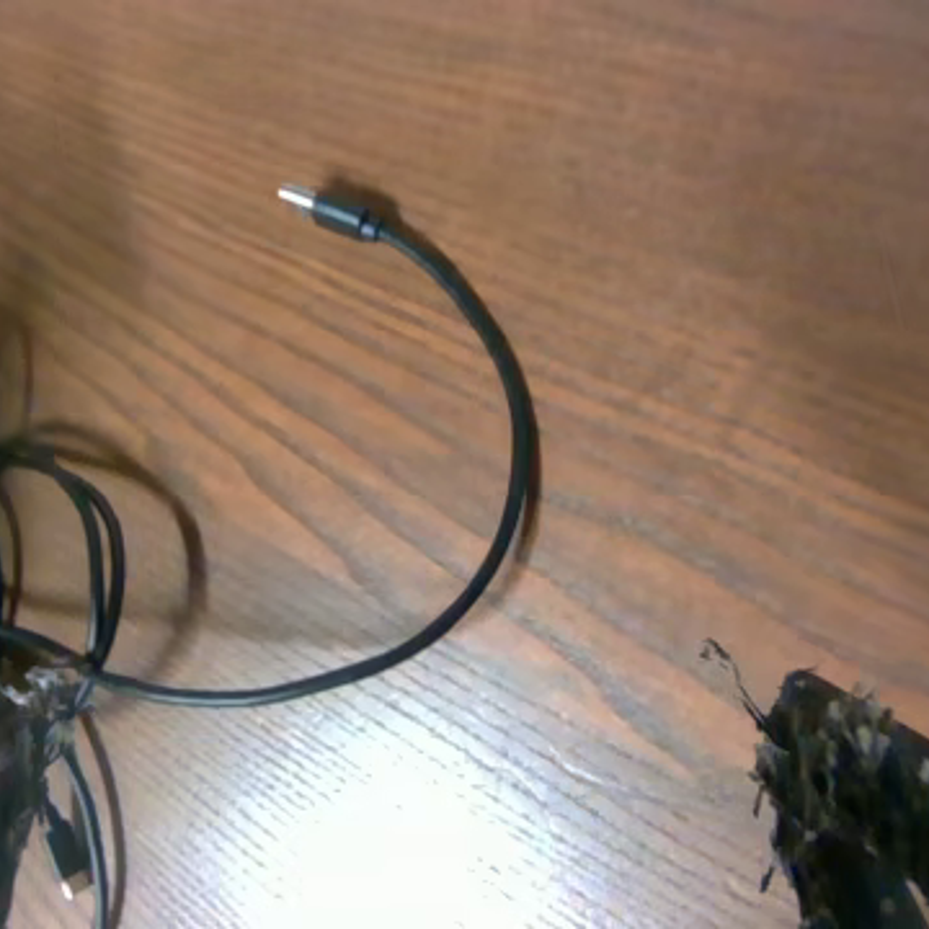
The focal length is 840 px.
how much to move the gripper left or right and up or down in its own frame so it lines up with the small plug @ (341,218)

left: 1.3 cm; up: 3.0 cm

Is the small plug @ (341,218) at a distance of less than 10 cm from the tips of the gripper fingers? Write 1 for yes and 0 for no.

0

